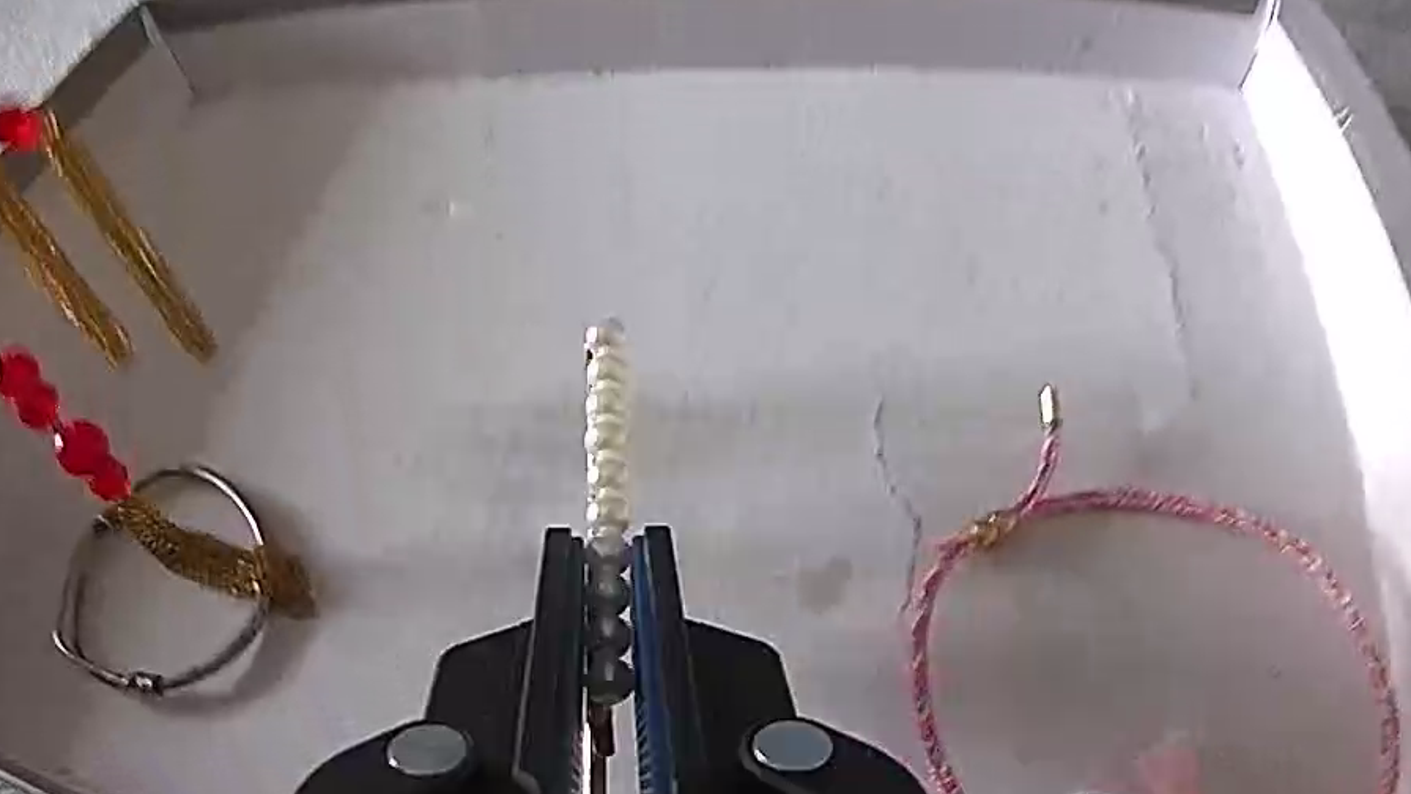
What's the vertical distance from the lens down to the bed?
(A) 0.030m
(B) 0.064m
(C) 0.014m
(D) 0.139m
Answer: (D) 0.139m
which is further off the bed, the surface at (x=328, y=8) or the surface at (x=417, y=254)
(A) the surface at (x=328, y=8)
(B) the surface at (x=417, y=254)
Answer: (A) the surface at (x=328, y=8)
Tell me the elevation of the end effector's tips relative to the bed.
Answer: 0.018m.
